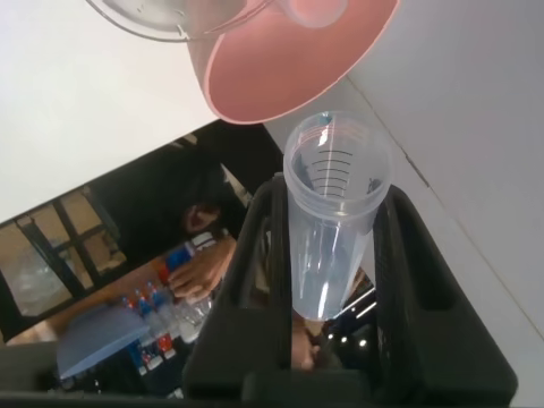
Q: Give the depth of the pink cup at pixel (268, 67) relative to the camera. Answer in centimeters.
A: approx. 29 cm
